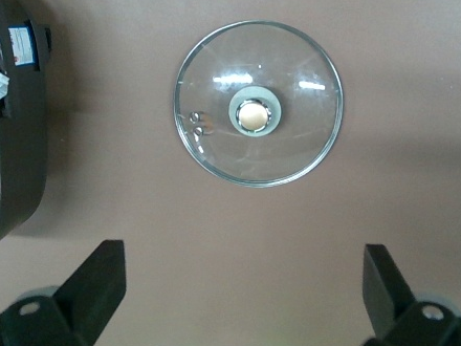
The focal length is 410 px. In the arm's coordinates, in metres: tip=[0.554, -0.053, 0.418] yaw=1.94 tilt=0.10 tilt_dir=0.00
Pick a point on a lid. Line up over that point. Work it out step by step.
Lid: pixel (259, 89)
Going straight down, the gripper lands at: (272, 107)
Error right in the picture ≈ -0.019 m
Error up in the picture ≈ 0.023 m
Picture right, in the arm's axes = (cos(yaw), sin(yaw)) = (cos(1.94), sin(1.94)) = (-0.361, 0.933)
Picture up, in the arm's axes = (-sin(yaw), cos(yaw)) = (-0.933, -0.361)
Move = error right × picture right + error up × picture up = -0.019 × (-0.361, 0.933) + 0.023 × (-0.933, -0.361) = (-0.015, -0.026) m
New position = tip + move = (0.554, -0.053) + (-0.015, -0.026) = (0.539, -0.079) m
Distance to move = √((-0.015)² + (-0.026)²) = 0.030 m
Lined up before the move (within 0.02 m)? 0.030 ≥ 0.02, so no
